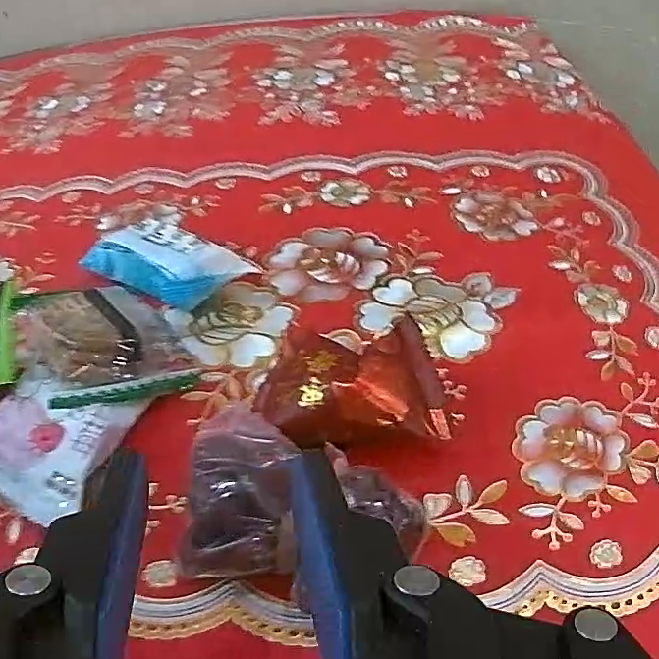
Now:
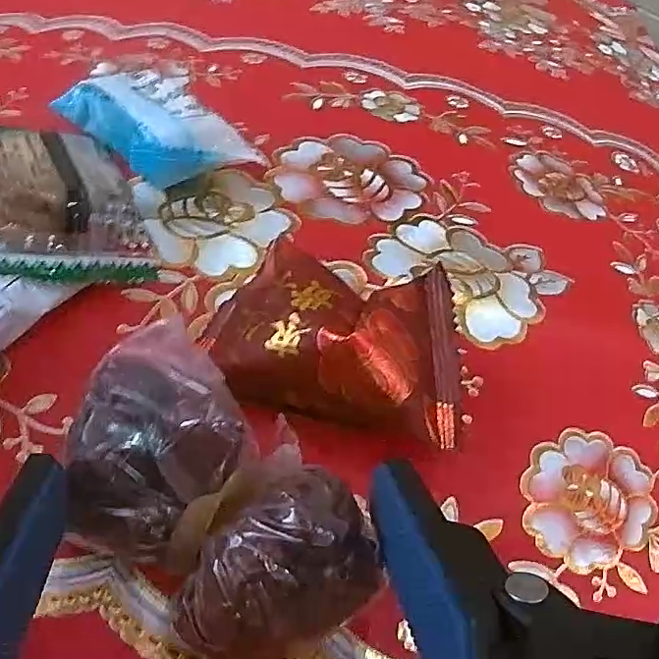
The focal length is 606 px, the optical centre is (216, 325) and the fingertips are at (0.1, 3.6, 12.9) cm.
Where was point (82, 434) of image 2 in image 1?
[197, 496]
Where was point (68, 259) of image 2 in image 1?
[134, 382]
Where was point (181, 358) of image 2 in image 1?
[247, 426]
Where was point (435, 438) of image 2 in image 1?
[435, 434]
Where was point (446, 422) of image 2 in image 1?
[440, 421]
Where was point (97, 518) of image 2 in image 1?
[218, 547]
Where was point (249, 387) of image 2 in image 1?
[295, 437]
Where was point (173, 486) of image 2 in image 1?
[269, 510]
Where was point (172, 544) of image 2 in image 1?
[279, 551]
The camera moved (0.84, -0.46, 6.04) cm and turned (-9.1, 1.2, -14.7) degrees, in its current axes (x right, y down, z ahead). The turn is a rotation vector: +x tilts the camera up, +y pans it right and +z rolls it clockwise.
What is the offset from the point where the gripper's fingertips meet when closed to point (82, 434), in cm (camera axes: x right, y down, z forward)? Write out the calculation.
In image 1: (197, 496)
Lens distortion: small
With the camera's turn undone = (197, 496) rotated by (9.1, -1.2, 14.7) degrees = (156, 385)
Parallax in x = 156 - 82 = 74 px
Pixels from centre = 156 - 216 = -60 px
Depth = (focal length * move right - pixels from centre * move ahead) / parallax = (606 * 0.84 - (-60) * 6.04) / 74 = (509.04 - (-362.4)) / 74 = 871.44 / 74 = 11.8 cm
Right of the camera = (x - centre x) * depth / focal length = (82 - 216) * 11.8 / 606 = -2.6 cm
Down from the camera = (y - centre y) * depth / focal length = (434 - 325) * 11.8 / 606 = 2.1 cm
From the fingertips = (right, down, depth) - fingertips = (-2.6, 2.1, 11.8) - (0.1, 3.6, 12.9) = (-2.7, -1.5, -1.1) cm
Is that point where the fingertips would close? maybe
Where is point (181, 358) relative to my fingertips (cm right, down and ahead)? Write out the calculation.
In image 1: (247, 426)
Lens distortion: small
With the camera's turn undone = (247, 426) rotated by (9.1, -1.2, 14.7) degrees = (220, 333)
Parallax in x = 220 - 181 = 39 px
Pixels from centre = 220 - 216 = 4 px
Depth = (focal length * move right - pixels from centre * move ahead) / parallax = (606 * 0.84 - 4 * 6.04) / 39 = (509.04 - 24.16) / 39 = 484.88 / 39 = 12.4 cm
Right of the camera = (x - centre x) * depth / focal length = (181 - 216) * 12.4 / 606 = -0.7 cm
Down from the camera = (y - centre y) * depth / focal length = (358 - 325) * 12.4 / 606 = 0.7 cm
From the fingertips = (right, down, depth) - fingertips = (-0.7, 0.7, 12.4) - (0.1, 3.6, 12.9) = (-0.8, -2.9, -0.5) cm
Is that point where the fingertips would close? no
